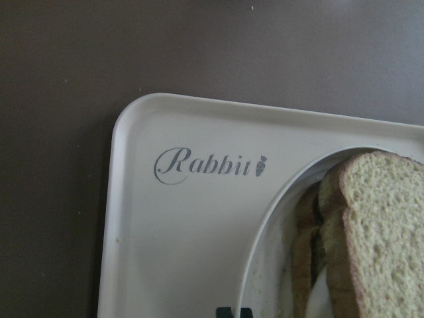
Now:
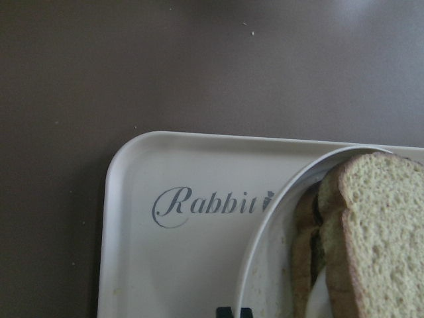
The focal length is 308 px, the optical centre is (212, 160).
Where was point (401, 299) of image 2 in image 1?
moved
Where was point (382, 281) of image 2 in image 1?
moved
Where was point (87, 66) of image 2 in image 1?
out of view
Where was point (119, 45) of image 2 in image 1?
out of view
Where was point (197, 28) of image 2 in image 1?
out of view
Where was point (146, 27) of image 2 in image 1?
out of view
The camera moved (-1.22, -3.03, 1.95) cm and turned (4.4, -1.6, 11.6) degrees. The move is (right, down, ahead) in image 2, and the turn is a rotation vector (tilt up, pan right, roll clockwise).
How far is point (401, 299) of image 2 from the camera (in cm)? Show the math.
Same point in image 1: it moved, so can't triangulate
Depth ≈ 15.0 cm
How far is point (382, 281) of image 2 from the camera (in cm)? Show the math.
Same point in image 1: it moved, so can't triangulate
Depth ≈ 14.9 cm
